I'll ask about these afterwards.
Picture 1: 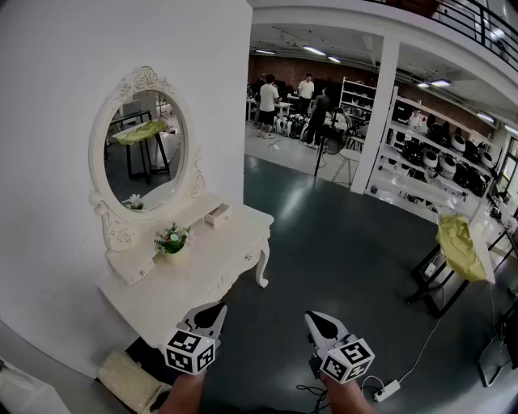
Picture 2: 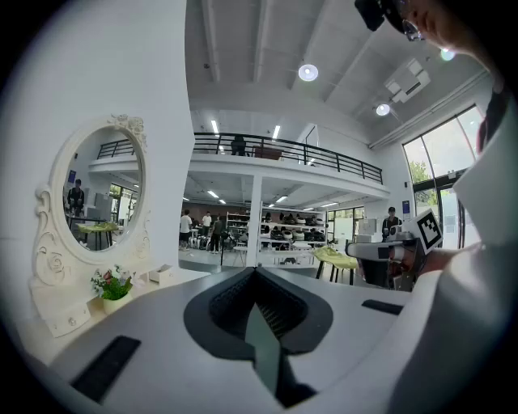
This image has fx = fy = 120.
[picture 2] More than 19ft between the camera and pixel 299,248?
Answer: No
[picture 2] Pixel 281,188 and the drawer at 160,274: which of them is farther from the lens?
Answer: My answer is pixel 281,188.
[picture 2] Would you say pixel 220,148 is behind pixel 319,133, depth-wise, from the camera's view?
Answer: No
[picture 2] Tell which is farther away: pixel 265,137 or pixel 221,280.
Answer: Pixel 265,137, by depth.
